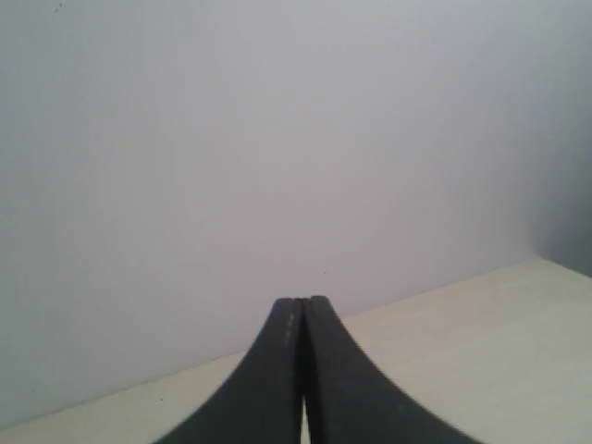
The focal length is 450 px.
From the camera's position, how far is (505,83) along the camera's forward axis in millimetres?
646

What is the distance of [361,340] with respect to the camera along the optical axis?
639 mm

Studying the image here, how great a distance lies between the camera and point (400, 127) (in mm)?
649

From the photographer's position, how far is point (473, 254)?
71.7 cm

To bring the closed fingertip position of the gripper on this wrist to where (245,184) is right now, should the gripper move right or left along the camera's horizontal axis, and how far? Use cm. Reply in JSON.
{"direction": "left", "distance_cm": 7.1}

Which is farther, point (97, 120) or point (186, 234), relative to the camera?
point (186, 234)

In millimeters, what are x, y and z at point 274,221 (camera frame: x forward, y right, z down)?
(669, -30, 25)

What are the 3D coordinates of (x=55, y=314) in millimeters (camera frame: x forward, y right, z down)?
(659, -342, 158)

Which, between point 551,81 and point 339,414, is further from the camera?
point 551,81

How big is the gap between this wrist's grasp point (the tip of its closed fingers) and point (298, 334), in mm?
23

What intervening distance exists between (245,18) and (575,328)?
0.558m

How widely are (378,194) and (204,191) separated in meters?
0.253

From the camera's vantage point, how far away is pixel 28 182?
61.6 centimetres

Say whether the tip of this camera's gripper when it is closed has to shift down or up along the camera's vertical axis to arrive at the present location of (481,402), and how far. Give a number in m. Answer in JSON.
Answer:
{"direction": "down", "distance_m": 0.166}

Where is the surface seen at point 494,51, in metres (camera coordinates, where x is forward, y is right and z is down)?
(0.633, 0.275, -0.211)

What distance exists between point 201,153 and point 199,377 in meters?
0.323

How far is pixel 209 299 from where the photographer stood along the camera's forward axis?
68.6 centimetres

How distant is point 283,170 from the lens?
649 mm

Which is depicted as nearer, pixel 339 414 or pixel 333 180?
pixel 339 414

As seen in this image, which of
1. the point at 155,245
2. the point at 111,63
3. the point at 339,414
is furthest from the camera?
the point at 155,245

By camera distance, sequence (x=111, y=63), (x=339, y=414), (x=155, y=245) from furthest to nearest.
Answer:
(x=155, y=245), (x=111, y=63), (x=339, y=414)

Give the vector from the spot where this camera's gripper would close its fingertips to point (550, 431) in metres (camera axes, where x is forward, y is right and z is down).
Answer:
(0.287, 0.226, 0.167)

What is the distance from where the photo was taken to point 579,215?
71.7 cm

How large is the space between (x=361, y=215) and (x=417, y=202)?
0.087 meters

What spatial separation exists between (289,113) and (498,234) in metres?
0.377

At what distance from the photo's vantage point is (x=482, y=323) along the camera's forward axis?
0.604 m

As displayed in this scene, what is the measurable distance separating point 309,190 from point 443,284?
26.7 cm
